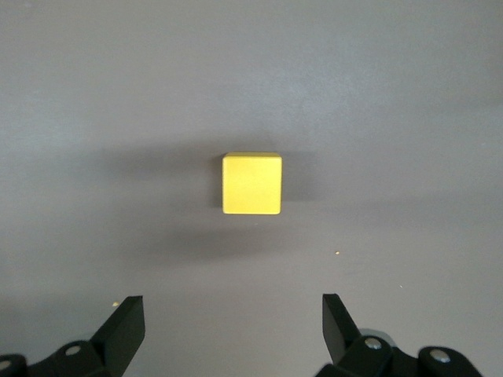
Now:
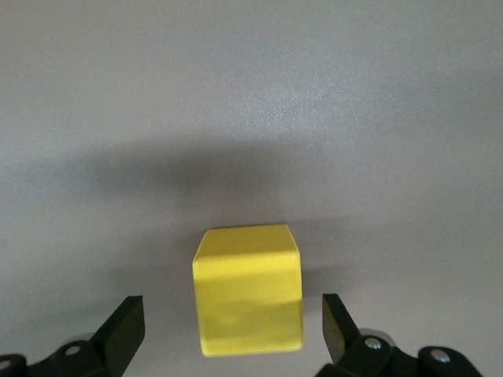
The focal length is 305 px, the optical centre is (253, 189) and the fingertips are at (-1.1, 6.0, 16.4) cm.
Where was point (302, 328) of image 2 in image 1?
[280, 201]
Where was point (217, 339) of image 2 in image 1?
[233, 203]
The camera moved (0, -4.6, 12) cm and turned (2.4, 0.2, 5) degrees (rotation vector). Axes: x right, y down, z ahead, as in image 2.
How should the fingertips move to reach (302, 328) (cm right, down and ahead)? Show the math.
Match in image 1: (280, 201)
Lens distortion: small
Without the rotation = (280, 201) rotated by (-2.4, -0.2, -5) degrees = (280, 211)
Disparity in y = 211 - 328 = -117 px
Pixels from centre = 211 - 189 = 22 px
Depth = (focal length × move down - pixels from centre × move ahead) / disparity = (305 × (-4.6) - 22 × 12) / (-117) = (-1403 - 264) / (-117) = -1667 / (-117) = 14.2 cm
Right of the camera = (x - centre x) × depth / focal length = (302 - 253) × 14.2 / 305 = 2.3 cm
Down from the camera = (y - centre y) × depth / focal length = (328 - 189) × 14.2 / 305 = 6.5 cm
From the fingertips = (right, down, depth) - fingertips = (2.3, 6.5, 14.2) - (-1.1, 6.0, 16.4) = (3.4, 0.5, -2.2) cm
Between the fingers? maybe
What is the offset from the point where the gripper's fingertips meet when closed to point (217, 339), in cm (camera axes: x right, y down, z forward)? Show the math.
Match in image 1: (233, 203)
Lens distortion: small
Without the rotation = (233, 203) rotated by (-2.4, -0.2, -5) degrees = (234, 218)
Disparity in y = 218 - 339 = -121 px
Pixels from centre = 218 - 189 = 29 px
Depth = (focal length × move down - pixels from centre × move ahead) / disparity = (305 × (-4.6) - 29 × 12) / (-121) = (-1403 - 348) / (-121) = -1751 / (-121) = 14.5 cm
Right of the camera = (x - centre x) × depth / focal length = (217 - 253) × 14.5 / 305 = -1.7 cm
Down from the camera = (y - centre y) × depth / focal length = (339 - 189) × 14.5 / 305 = 7.1 cm
From the fingertips = (right, down, depth) - fingertips = (-1.7, 7.1, 14.5) - (-1.1, 6.0, 16.4) = (-0.6, 1.1, -1.9) cm
Between the fingers? yes
